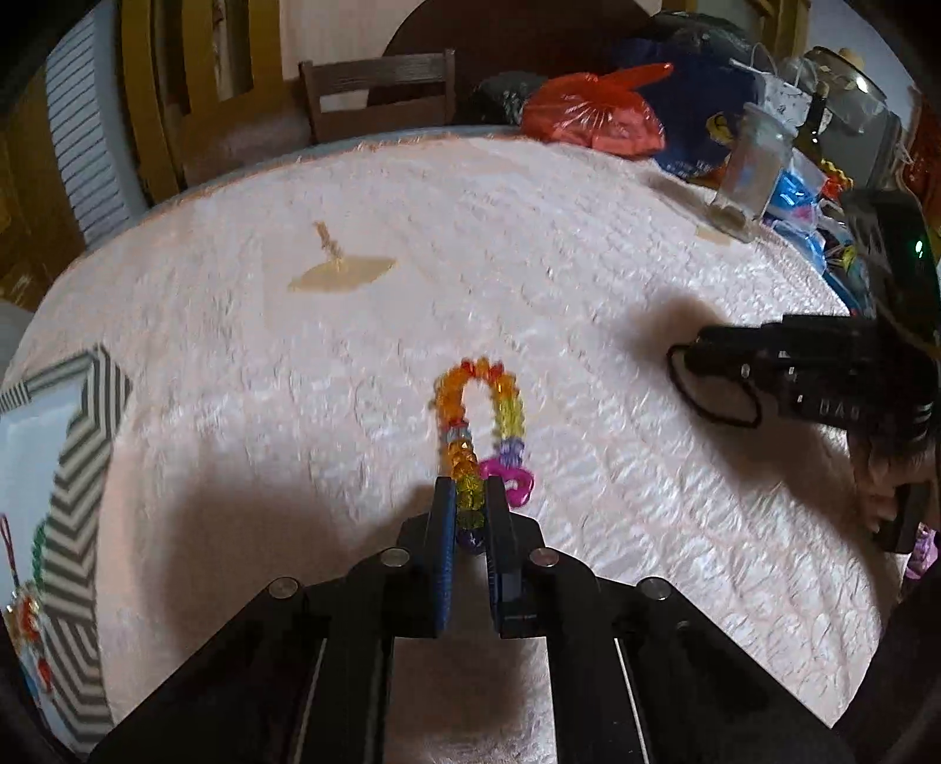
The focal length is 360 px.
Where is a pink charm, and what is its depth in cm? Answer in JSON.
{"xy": [517, 497], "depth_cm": 13.2}
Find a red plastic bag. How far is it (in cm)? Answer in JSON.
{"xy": [583, 110], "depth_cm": 40.1}
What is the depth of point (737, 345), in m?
0.150
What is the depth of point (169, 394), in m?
0.150
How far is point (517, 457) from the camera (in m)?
0.143
